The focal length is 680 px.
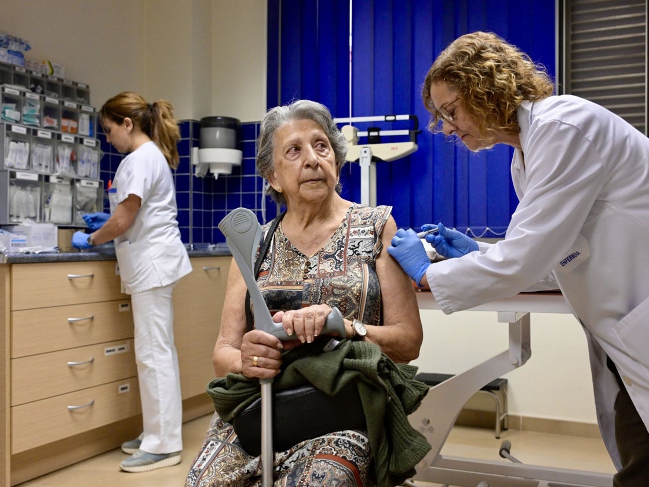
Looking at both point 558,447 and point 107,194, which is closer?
point 558,447

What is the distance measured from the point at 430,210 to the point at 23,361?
7.06ft

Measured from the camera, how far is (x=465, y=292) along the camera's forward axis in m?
1.52

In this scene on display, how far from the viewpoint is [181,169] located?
13.7 feet

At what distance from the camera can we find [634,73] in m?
3.31

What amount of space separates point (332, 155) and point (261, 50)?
266cm

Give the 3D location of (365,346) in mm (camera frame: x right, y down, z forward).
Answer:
(78, 196, 1286)

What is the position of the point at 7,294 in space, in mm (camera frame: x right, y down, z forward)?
(-1147, 186, 2458)

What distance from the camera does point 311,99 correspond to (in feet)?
13.1

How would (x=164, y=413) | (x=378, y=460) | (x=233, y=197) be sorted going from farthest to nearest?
1. (x=233, y=197)
2. (x=164, y=413)
3. (x=378, y=460)

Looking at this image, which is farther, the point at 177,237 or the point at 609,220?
the point at 177,237

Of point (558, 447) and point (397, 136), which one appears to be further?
point (397, 136)

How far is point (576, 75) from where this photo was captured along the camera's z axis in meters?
3.43

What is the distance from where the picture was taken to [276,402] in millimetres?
1291

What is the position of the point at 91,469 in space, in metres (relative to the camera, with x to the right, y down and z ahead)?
(-0.96, 0.93, 2.79)

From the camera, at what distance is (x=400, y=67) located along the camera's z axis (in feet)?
12.3

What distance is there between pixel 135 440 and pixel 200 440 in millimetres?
313

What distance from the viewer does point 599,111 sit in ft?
4.72

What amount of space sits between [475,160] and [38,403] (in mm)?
2378

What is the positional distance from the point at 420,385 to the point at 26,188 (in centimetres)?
257

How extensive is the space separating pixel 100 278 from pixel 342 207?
5.10ft

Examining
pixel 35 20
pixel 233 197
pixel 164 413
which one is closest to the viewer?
pixel 164 413

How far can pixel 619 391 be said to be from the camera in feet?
5.38
